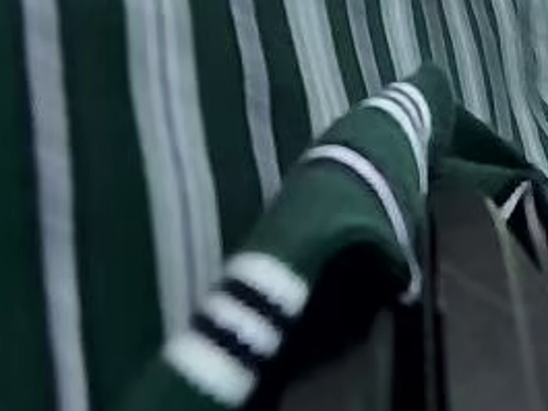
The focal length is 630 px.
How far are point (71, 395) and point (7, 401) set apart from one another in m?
0.010

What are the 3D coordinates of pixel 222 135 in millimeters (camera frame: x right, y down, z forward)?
(-12, -17, 148)

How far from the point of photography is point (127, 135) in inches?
5.34

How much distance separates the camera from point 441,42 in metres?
0.223

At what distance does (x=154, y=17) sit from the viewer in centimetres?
14.4

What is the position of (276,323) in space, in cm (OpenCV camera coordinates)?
(0.0, 1.2, 6.4)

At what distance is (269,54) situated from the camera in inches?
6.37

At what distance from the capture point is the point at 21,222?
123mm

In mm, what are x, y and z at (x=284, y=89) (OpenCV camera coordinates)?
(3, -30, 162)

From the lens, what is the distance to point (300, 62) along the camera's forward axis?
0.168 metres

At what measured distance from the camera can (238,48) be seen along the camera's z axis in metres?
0.156

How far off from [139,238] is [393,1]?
12.6 centimetres

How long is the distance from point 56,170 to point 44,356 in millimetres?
34

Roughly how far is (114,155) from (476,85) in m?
0.152

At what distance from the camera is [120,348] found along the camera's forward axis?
127 millimetres

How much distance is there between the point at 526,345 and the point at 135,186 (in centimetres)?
9.3

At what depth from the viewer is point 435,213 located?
73mm
